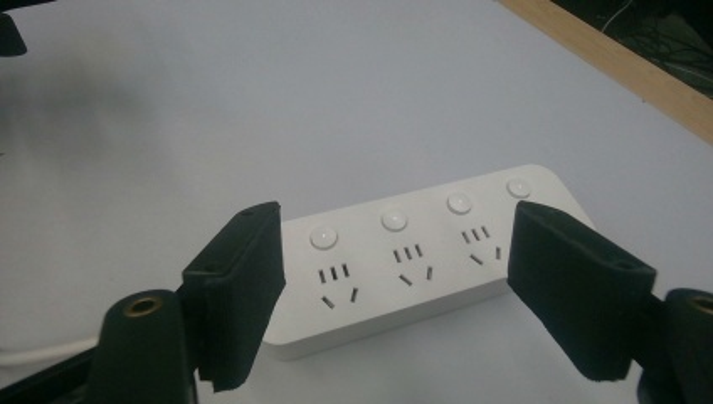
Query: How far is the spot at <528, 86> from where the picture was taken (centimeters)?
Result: About 34.2 centimeters from the camera.
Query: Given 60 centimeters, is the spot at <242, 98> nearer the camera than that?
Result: Yes
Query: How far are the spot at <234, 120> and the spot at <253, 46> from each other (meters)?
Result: Looks like 0.104 meters.
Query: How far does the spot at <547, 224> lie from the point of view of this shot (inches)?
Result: Its depth is about 3.4 inches.
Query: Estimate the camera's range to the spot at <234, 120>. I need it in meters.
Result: It's roughly 0.299 meters from the lens.
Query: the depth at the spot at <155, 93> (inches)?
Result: It's about 12.3 inches away.
